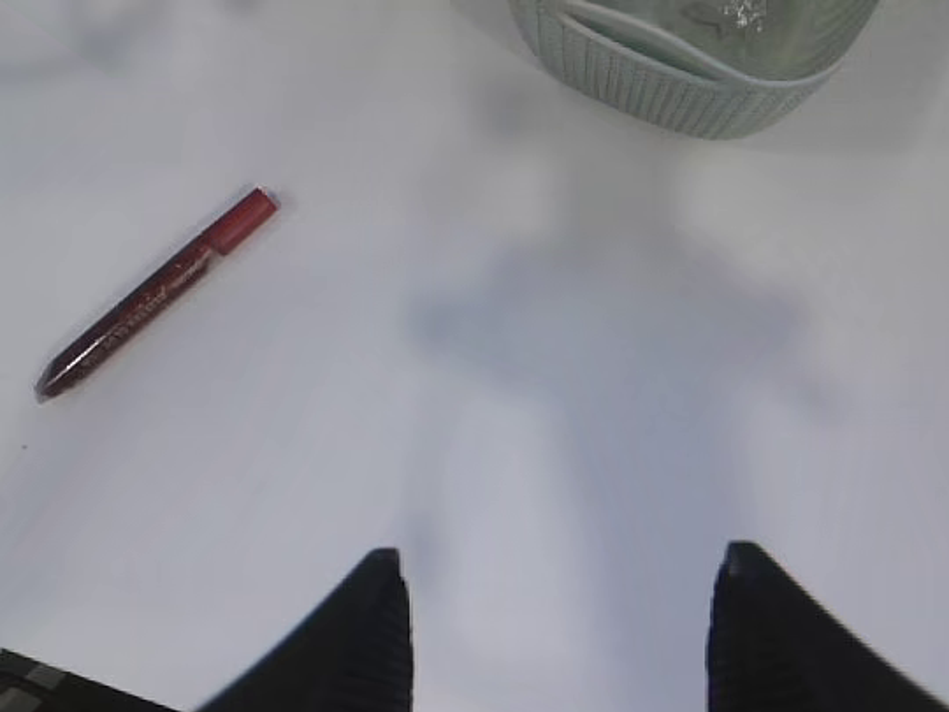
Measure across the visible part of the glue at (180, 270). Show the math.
Real span ≈ 13.0 cm
Opposite edges: (37, 395), (269, 195)
Span in the image = √((269 - 37)² + (395 - 195)²) = 306 px
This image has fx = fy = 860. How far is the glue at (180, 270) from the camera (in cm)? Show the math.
Depth = focal length × real span / span in the image = 860 × 13.0 / 306 = 36.5 cm
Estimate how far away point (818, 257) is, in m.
0.405
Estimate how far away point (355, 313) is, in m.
0.393
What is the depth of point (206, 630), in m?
0.374
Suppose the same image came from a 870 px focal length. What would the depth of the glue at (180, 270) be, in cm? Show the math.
Depth = focal length × real span / span in the image = 870 × 13.0 / 306 = 37.0 cm
